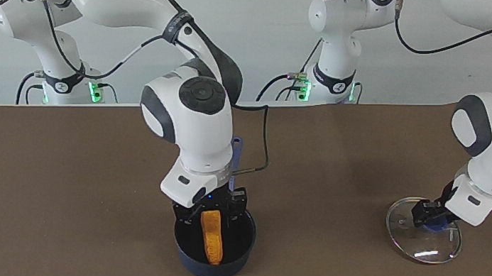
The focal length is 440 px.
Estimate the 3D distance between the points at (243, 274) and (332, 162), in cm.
40.6
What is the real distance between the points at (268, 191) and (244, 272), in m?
0.231
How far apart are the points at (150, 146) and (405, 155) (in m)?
0.672
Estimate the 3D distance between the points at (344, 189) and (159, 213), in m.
0.460
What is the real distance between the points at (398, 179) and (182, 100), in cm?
71.7
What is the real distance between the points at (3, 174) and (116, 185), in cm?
28.4
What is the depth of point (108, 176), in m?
1.098
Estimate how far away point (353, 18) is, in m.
1.119
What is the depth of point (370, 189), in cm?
107.7
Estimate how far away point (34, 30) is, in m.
1.099
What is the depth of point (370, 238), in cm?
99.7
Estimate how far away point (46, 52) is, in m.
1.184
